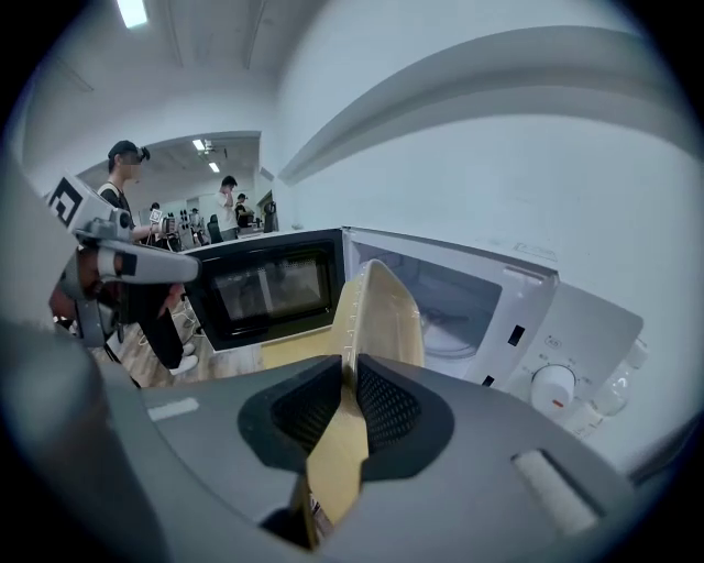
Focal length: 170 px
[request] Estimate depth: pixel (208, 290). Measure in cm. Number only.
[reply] 27.6
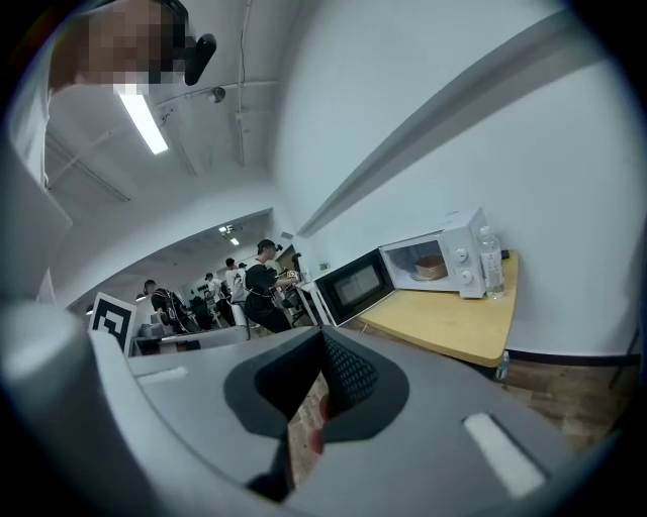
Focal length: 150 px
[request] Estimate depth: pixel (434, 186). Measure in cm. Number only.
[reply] 67.8
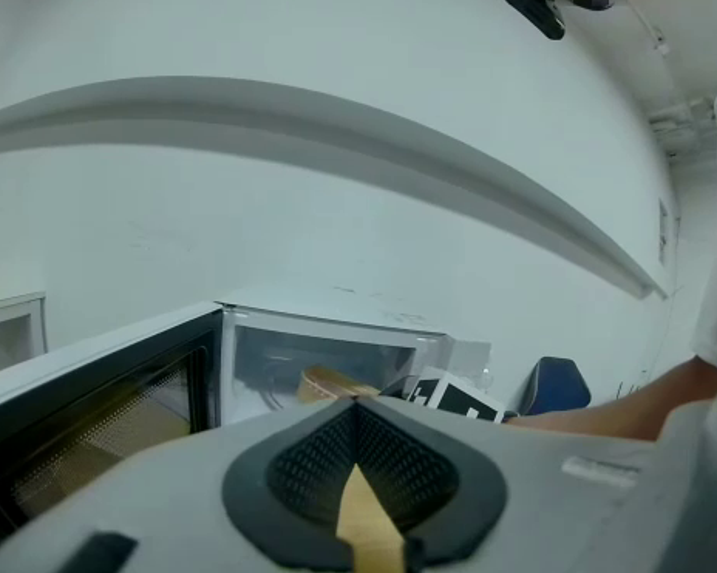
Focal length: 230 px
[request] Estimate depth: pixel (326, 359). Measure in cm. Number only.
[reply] 60.1
